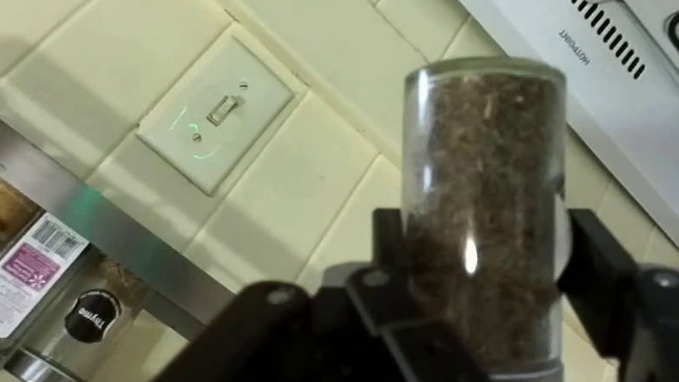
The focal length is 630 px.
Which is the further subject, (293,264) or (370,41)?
(370,41)

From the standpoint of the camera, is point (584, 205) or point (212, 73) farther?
point (584, 205)

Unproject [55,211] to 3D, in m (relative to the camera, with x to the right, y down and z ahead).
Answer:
(-0.156, 0.011, 0.353)

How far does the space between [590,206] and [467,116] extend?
58.8 centimetres

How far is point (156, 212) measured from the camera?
0.46m

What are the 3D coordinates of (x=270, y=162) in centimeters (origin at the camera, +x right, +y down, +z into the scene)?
(-5.6, -2.3, 51.1)

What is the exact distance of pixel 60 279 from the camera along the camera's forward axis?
0.37 meters

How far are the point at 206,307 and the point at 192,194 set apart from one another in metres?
0.12

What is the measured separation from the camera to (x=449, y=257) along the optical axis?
0.483 ft

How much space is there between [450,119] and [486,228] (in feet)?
0.09

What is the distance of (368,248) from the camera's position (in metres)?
0.54

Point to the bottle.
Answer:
[485, 189]

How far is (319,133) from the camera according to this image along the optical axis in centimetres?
53.9

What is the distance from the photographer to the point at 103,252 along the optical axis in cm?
36.0

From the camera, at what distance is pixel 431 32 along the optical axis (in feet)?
2.03

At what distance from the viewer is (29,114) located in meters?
0.43

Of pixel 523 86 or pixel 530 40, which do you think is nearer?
pixel 523 86

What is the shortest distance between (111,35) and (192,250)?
16.9 centimetres
